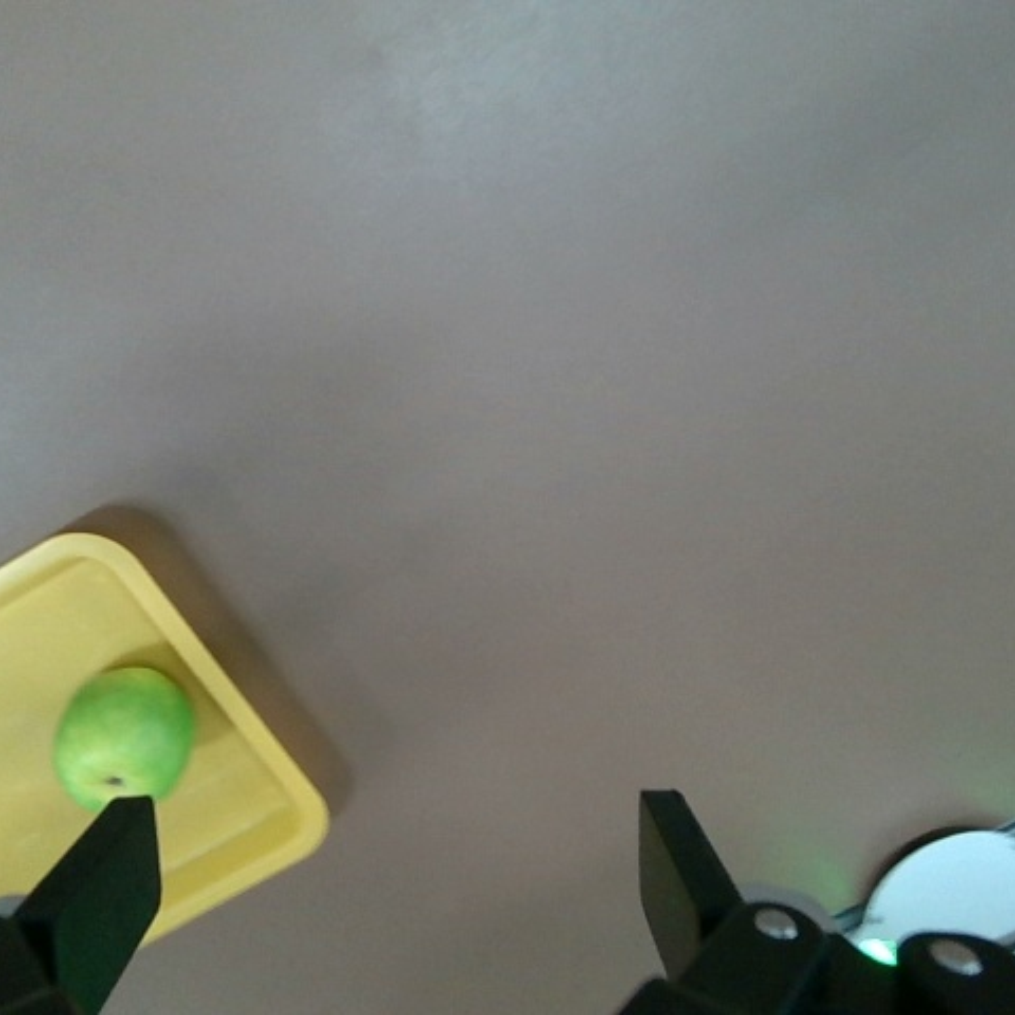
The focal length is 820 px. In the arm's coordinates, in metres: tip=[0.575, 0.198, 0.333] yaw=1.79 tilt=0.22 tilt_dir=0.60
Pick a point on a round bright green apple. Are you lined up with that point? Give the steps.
Round bright green apple: at (125, 730)
Going straight down, the gripper lands at: (378, 430)
Error right in the picture ≈ -0.147 m
Error up in the picture ≈ -0.151 m
Picture right, in the arm's axes = (cos(yaw), sin(yaw)) = (cos(1.79), sin(1.79)) = (-0.217, 0.976)
Picture up, in the arm's axes = (-sin(yaw), cos(yaw)) = (-0.976, -0.217)
Move = error right × picture right + error up × picture up = -0.147 × (-0.217, 0.976) + (-0.151) × (-0.976, -0.217) = (0.179, -0.111) m
New position = tip + move = (0.575, 0.198) + (0.179, -0.111) = (0.754, 0.087) m
Length of the move = √(0.179² + (-0.111)²) = 0.211 m
Lined up (within 0.02 m)? 0.211 ≥ 0.02, so no
